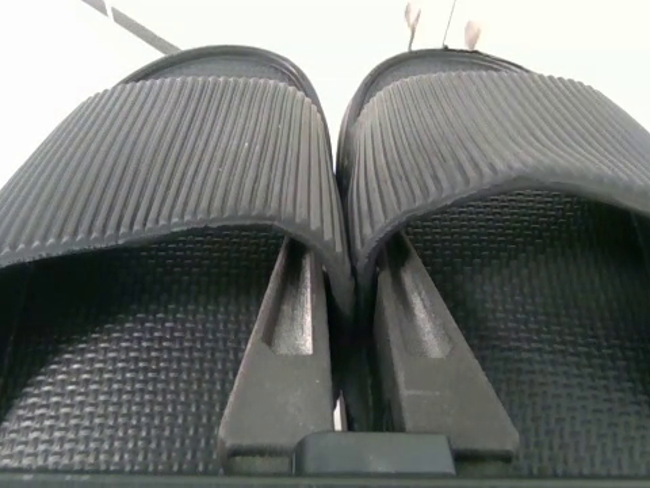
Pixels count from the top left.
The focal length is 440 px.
<question>is the spot at [443, 243] closer than 20 cm to the camera</question>
<answer>Yes.</answer>
<question>How far off is the spot at [584, 311] from whoever took this picture? (Unit: cm)</question>
<answer>11.3</answer>
<question>What's the depth to the spot at [559, 296]? (Unit: cm)</question>
<answer>11.5</answer>
<question>distance the spot at [443, 243] and the spot at [591, 293]
(Unit: cm)</question>
<answer>3.9</answer>
<question>What's the camera depth reading for the spot at [618, 326]? (Unit: cm)</question>
<answer>11.0</answer>
<question>Give the depth of the spot at [531, 307] relative to the camera. (Unit: cm)</question>
<answer>11.4</answer>
<question>Need depth of the spot at [591, 293] from the camera. (Unit: cm)</question>
<answer>11.5</answer>
<question>Guess how far the spot at [157, 311] is from the lens. (Unit: cm)</question>
<answer>10.6</answer>
